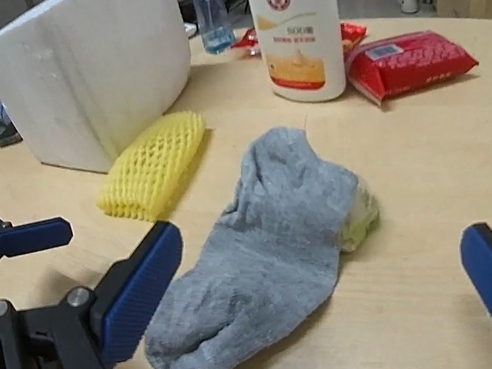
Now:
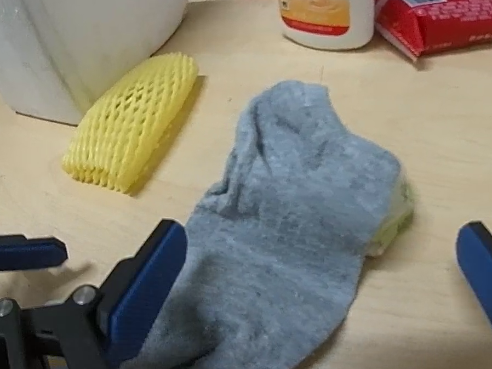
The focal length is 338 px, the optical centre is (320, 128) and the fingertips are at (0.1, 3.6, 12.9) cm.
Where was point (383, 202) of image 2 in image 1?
[345, 203]
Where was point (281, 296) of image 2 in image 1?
[282, 277]
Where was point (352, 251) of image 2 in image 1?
[330, 244]
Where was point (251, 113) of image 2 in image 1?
[251, 152]
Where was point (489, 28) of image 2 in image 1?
[443, 69]
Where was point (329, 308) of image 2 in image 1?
[318, 287]
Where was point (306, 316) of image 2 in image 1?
[301, 291]
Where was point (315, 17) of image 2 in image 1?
[297, 76]
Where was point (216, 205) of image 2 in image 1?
[229, 221]
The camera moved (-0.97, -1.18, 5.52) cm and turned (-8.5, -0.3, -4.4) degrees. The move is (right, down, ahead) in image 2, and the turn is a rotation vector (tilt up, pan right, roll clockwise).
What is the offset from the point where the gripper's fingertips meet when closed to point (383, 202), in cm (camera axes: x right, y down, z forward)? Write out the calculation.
Same point in image 1: (345, 203)
Lens distortion: small
With the camera's turn undone = (345, 203) rotated by (8.5, 0.3, 4.4) degrees = (342, 153)
Parallax in y = 153 - 202 = -49 px
Pixels from centre = 153 - 128 = 25 px
Depth = (focal length * move down - pixels from centre * move ahead) / parallax = (338 * (-1.18) - 25 * 5.52) / (-49) = (-398.84 - 138) / (-49) = -536.84 / (-49) = 11.0 cm
Right of the camera = (x - centre x) * depth / focal length = (383 - 320) * 11.0 / 338 = 2.1 cm
Down from the camera = (y - centre y) * depth / focal length = (202 - 128) * 11.0 / 338 = 2.4 cm
Offset = (right, down, depth) - fingertips = (2.1, 2.4, 11.0) - (0.1, 3.6, 12.9) = (2.0, -1.2, -1.9) cm
Is that point where the fingertips would close? maybe
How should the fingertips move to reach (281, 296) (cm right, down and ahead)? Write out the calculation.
Same point in image 1: (282, 277)
Lens distortion: noticeable, but triangulation still works here
With the camera's turn undone = (282, 277) rotated by (8.5, 0.3, 4.4) degrees = (277, 217)
Parallax in y = 217 - 296 = -79 px
Pixels from centre = 217 - 128 = 89 px
Depth = (focal length * move down - pixels from centre * move ahead) / parallax = (338 * (-1.18) - 89 * 5.52) / (-79) = (-398.84 - 491.28) / (-79) = -890.12 / (-79) = 11.3 cm
Right of the camera: about -1.5 cm
Down from the camera: about 6.2 cm
Offset = (right, down, depth) - fingertips = (-1.5, 6.2, 11.3) - (0.1, 3.6, 12.9) = (-1.6, 2.6, -1.6) cm
Is that point where the fingertips would close? no
